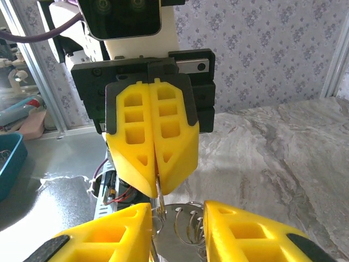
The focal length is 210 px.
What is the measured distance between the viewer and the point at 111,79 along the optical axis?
14.7 centimetres

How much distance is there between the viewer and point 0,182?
0.49m

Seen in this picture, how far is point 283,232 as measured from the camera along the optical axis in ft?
0.21

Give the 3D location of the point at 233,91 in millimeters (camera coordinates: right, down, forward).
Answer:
(215, -148, 789)

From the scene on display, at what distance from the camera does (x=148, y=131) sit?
0.11 meters

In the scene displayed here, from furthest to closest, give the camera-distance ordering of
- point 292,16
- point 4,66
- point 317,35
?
point 4,66 > point 317,35 > point 292,16

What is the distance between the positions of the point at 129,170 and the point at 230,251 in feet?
0.22

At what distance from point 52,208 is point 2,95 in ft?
2.68

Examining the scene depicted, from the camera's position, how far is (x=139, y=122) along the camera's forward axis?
11.5 cm

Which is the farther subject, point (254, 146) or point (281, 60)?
point (281, 60)

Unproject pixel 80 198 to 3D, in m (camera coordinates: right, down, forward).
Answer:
(-0.220, 0.157, 0.491)

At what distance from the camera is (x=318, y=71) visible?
799 mm

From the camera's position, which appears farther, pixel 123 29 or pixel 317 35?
pixel 317 35

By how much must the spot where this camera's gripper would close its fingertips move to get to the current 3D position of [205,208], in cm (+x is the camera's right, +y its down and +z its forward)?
(1.1, -0.4, -0.7)

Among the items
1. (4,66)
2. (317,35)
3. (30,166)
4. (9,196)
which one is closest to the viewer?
(9,196)

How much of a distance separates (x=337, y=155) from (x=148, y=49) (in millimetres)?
590

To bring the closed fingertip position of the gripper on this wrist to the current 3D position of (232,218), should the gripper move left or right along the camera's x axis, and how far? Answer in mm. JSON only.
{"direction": "right", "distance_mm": 19}

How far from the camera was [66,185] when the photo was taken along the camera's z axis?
20.84 inches

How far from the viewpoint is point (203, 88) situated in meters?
0.16

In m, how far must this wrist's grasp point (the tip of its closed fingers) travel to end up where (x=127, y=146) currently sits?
0.04

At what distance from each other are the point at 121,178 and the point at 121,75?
0.07 metres

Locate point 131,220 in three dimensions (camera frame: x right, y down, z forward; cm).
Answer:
(-1.5, 3.1, 7.4)

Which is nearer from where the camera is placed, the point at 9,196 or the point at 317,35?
the point at 9,196

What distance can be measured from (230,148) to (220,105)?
264mm

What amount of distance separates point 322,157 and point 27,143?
0.88 meters

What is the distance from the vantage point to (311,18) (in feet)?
2.26

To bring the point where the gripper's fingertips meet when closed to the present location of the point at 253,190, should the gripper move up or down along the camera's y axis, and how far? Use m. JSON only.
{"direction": "down", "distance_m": 0.096}
